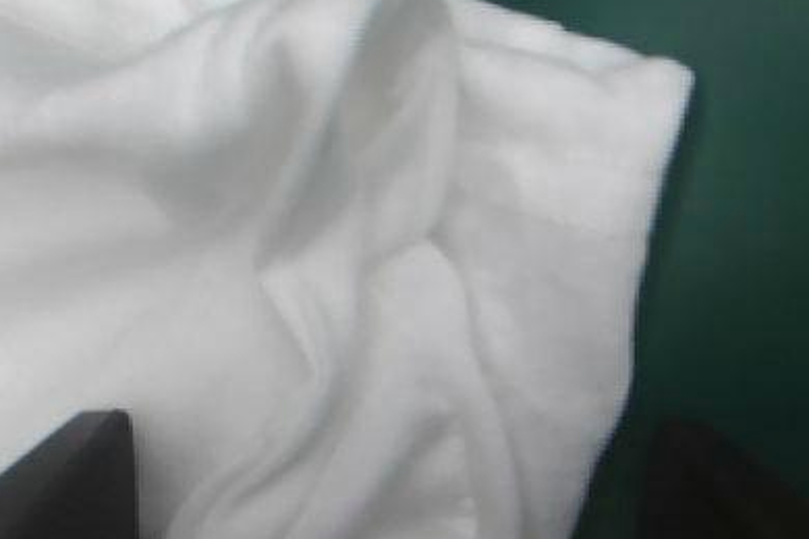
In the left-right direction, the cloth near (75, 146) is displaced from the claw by 1.5 inches to the left.
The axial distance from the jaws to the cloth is 0.7 inches.
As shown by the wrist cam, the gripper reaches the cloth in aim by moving up.
